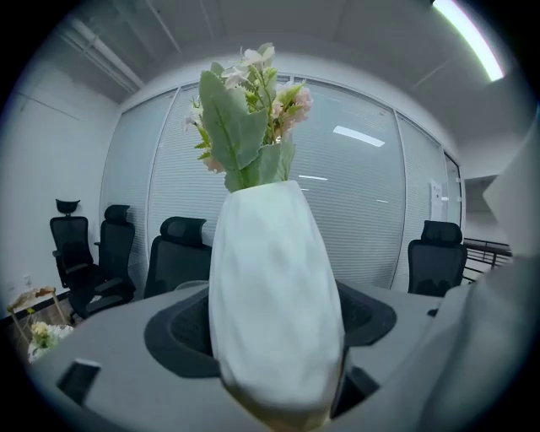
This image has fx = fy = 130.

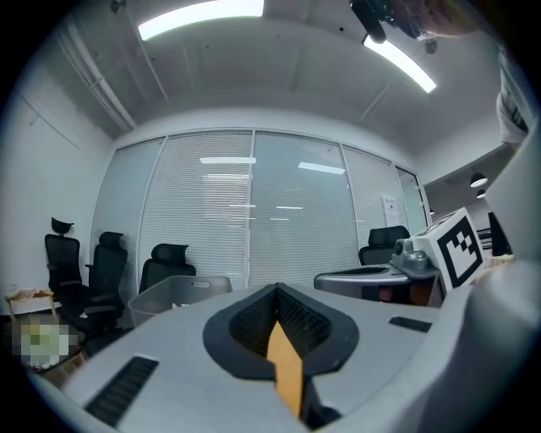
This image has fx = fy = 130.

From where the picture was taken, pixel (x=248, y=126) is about 49.4 inches away.
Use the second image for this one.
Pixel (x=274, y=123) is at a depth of 51.6 inches.
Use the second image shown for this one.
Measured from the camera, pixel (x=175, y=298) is 16.3 inches away.
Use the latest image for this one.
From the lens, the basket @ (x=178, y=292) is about 16.7 inches away.
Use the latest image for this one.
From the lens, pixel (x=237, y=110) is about 51.3 inches away.
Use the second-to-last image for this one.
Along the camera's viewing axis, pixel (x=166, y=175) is 30.8 inches out.
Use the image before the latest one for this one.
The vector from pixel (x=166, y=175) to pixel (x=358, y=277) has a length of 65.3 inches.
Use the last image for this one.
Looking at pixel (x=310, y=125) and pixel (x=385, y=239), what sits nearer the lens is pixel (x=385, y=239).
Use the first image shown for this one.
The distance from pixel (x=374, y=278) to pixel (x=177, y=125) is 80.5 inches.
